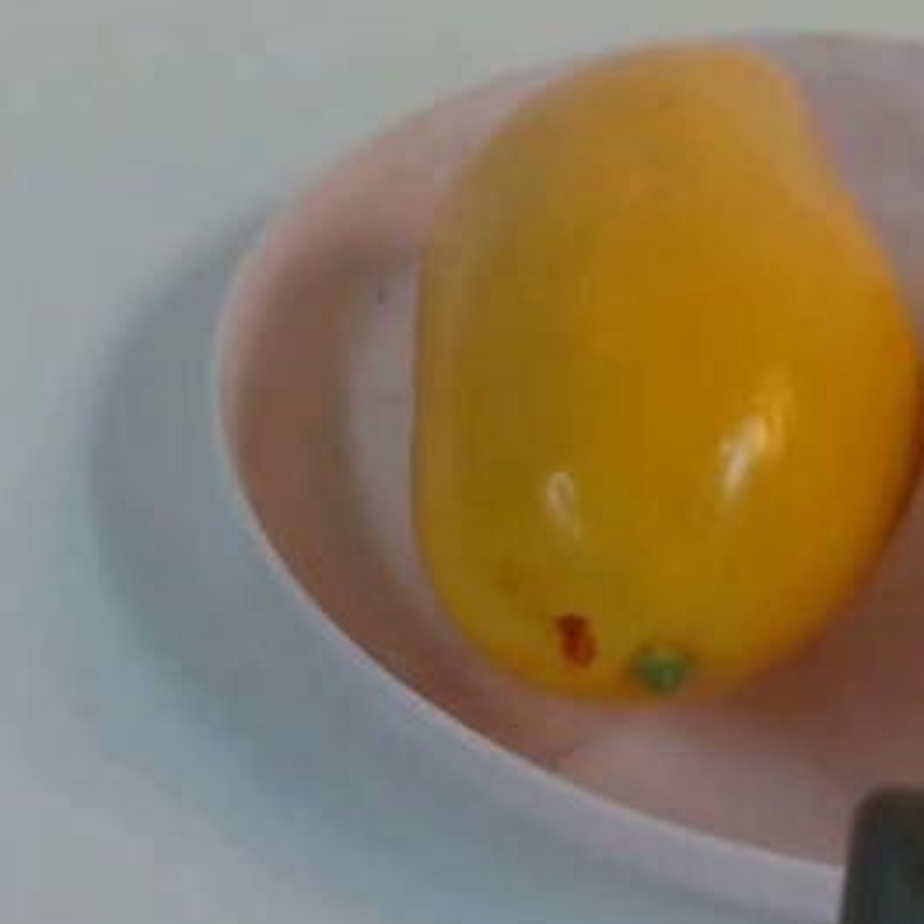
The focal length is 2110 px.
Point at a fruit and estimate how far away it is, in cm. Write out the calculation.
Position in the image: (673, 376)
Edges: (418, 372), (922, 372)
Size in pixels = 922 - 418 = 504 px
Actual size ≈ 6.1 cm
Depth = focal length · actual size / size in pixels = 2110 · 6.1 / 504 = 25.5 cm
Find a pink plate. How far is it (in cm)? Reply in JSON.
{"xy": [726, 796], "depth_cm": 27.0}
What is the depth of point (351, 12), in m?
0.426
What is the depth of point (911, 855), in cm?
10.0
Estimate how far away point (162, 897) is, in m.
0.265
